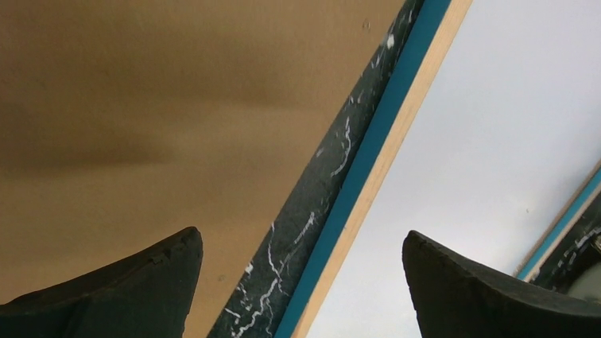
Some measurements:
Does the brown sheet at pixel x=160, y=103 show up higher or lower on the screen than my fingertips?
higher

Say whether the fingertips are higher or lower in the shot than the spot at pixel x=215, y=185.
lower

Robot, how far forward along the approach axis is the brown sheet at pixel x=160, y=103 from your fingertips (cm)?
5.2 cm

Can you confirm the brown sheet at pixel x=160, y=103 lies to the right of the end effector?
no

